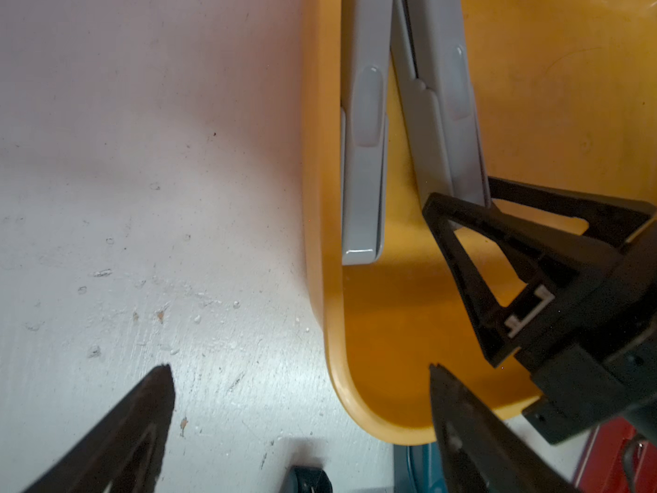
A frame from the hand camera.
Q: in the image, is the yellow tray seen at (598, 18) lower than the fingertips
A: No.
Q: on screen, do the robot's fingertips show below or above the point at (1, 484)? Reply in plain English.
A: In the photo, the robot's fingertips are above the point at (1, 484).
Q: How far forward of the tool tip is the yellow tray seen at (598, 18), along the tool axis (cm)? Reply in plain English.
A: Looking down the gripper's axis, the fingertips are behind the yellow tray seen at (598, 18) by 20.4 centimetres.
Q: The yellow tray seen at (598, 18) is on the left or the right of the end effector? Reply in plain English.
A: From the hand's current position, the yellow tray seen at (598, 18) is to the right.
